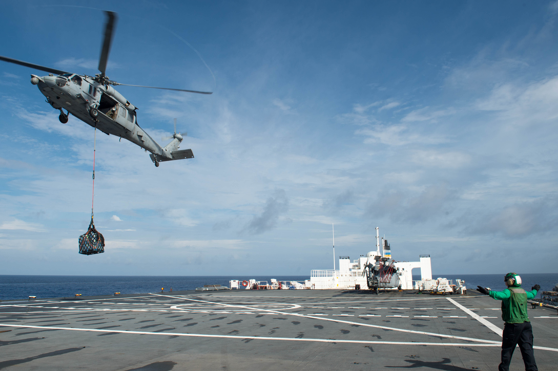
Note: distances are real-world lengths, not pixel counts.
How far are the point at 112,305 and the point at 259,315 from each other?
1342 centimetres

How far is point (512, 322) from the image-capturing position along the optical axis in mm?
8033

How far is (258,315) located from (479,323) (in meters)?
11.2

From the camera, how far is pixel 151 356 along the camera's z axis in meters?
10.4

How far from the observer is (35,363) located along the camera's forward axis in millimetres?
9493

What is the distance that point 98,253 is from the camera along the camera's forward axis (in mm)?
18276

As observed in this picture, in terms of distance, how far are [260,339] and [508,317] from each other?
818 cm

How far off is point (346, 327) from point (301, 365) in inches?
274

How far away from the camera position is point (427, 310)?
73.7 feet

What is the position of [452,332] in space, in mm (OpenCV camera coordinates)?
(6940, 5912, 14319)

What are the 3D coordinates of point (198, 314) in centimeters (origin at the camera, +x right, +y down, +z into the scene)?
(-483, 771, 2071)

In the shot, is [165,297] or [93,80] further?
[165,297]

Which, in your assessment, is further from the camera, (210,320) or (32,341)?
(210,320)

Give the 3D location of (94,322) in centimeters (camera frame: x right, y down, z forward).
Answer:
(-947, 702, 1758)

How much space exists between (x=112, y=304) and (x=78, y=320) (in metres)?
9.97

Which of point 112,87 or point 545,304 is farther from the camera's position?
point 545,304

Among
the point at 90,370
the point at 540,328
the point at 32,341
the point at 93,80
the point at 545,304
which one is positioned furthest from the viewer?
the point at 545,304

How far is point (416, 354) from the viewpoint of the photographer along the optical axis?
10.6 metres

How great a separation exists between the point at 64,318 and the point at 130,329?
20.8ft

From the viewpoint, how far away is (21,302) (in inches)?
1112

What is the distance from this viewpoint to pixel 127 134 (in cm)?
2194

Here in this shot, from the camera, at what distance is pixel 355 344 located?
39.9 ft

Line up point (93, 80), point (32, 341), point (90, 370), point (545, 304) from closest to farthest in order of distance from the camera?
point (90, 370) < point (32, 341) < point (93, 80) < point (545, 304)
